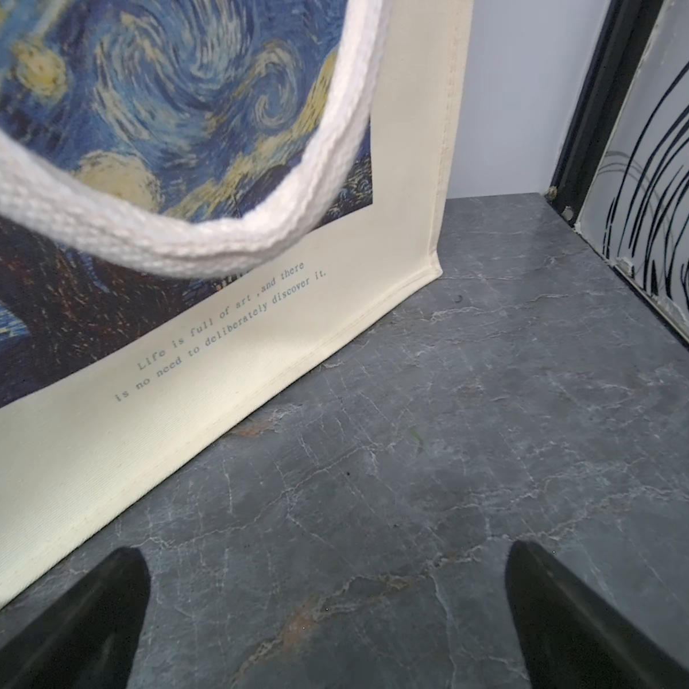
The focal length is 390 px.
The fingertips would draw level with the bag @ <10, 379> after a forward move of 7.0 centimeters.
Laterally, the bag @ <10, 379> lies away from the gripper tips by 12.9 centimeters left.
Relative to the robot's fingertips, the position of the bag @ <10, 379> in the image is higher.
